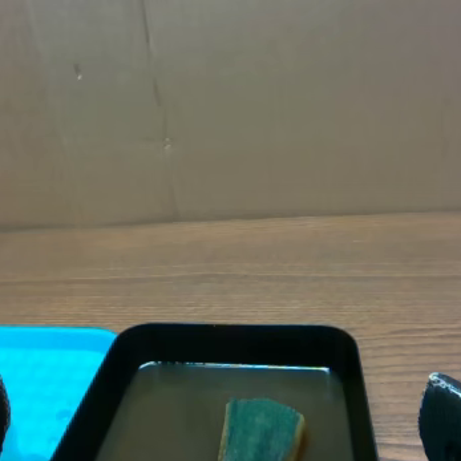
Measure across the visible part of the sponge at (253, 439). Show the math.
Real size: about 4.7 cm
Opposite edges: (223, 435), (299, 446)
Size in the image = sqrt((299 - 223)^2 + (446 - 435)^2) = 77 px
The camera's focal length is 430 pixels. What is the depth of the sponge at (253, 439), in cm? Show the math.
Depth = focal length * real size / size in the image = 430 * 4.7 / 77 = 26.2 cm
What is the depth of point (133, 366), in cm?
36.0
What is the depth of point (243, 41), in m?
0.526
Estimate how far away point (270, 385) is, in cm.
33.7
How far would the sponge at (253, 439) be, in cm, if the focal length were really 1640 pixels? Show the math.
Depth = focal length * real size / size in the image = 1640 * 4.7 / 77 = 100.1 cm
